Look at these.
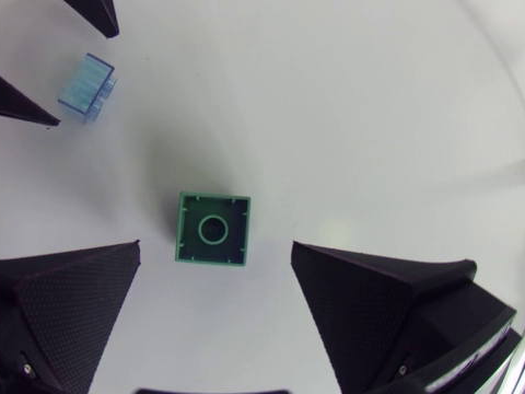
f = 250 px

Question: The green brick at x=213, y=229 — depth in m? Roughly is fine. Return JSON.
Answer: {"estimate_m": 0.11}

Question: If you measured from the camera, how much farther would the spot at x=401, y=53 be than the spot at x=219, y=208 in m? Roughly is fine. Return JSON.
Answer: {"estimate_m": 0.06}

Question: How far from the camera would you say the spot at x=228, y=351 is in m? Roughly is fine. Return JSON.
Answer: {"estimate_m": 0.12}

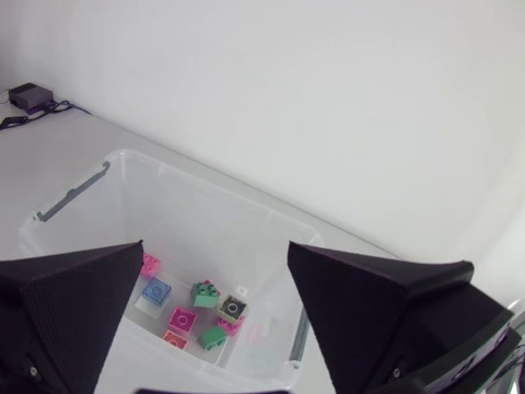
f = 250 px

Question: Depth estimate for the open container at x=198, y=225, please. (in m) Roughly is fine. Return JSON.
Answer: {"estimate_m": 0.31}

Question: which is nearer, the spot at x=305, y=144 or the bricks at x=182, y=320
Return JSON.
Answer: {"estimate": "bricks at x=182, y=320"}

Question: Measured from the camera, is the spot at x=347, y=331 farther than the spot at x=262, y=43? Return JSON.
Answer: {"estimate": false}

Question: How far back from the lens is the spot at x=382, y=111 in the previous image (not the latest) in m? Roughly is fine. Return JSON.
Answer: {"estimate_m": 0.16}

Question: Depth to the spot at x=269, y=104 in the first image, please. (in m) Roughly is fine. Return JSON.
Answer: {"estimate_m": 0.14}

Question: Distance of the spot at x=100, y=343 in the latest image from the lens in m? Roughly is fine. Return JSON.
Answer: {"estimate_m": 0.07}

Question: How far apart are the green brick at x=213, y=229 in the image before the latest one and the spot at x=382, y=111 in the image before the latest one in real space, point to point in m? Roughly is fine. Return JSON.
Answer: {"estimate_m": 0.14}

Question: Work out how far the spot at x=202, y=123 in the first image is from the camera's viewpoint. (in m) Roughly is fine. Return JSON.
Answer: {"estimate_m": 0.13}

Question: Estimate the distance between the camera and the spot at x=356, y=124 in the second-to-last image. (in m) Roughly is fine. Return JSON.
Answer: {"estimate_m": 0.15}

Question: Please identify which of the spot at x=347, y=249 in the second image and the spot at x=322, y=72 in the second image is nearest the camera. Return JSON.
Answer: {"estimate": "spot at x=322, y=72 in the second image"}

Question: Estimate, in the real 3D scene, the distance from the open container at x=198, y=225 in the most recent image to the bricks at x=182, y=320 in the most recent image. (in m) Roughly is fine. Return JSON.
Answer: {"estimate_m": 0.14}

